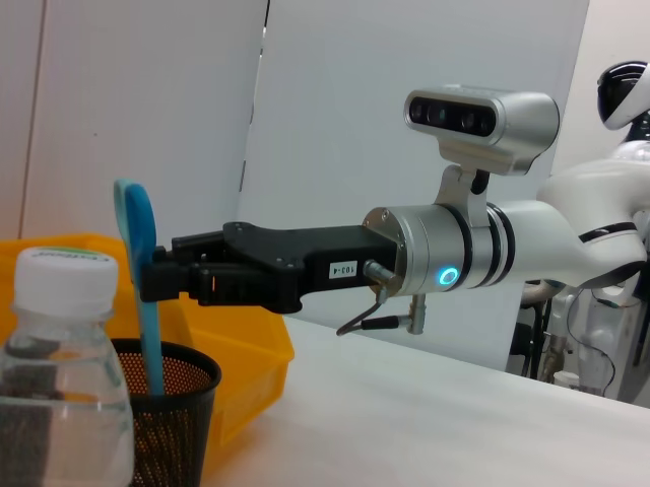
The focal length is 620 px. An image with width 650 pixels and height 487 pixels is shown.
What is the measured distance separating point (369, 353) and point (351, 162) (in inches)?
10.11

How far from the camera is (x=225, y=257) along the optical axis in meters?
0.352

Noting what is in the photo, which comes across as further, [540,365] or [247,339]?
[540,365]

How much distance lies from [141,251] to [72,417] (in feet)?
0.409

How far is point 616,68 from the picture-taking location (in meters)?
1.905

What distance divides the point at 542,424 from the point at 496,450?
0.108 metres

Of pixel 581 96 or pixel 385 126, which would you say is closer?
pixel 385 126

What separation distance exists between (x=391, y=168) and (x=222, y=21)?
0.278 m

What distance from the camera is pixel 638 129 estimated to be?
1915 mm

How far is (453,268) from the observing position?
1.274 feet

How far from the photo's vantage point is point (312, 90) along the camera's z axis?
0.839 meters

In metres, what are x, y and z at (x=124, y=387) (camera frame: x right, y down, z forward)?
(-0.070, 0.051, 0.226)

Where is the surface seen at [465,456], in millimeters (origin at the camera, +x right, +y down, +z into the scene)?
(124, 177, 524)

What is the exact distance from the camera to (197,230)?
77.9cm

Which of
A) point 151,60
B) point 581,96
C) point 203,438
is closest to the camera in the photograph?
point 203,438

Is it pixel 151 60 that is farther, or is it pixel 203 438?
pixel 151 60

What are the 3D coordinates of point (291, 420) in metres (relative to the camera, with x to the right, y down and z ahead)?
(-0.022, 0.150, 0.531)

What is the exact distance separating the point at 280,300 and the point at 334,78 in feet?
1.820

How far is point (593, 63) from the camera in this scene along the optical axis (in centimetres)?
226.7

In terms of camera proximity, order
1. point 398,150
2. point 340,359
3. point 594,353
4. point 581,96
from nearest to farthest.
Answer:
point 340,359 < point 398,150 < point 594,353 < point 581,96

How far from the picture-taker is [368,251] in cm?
36.4

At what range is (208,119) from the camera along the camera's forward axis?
749mm

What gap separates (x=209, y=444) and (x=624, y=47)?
2.316 m
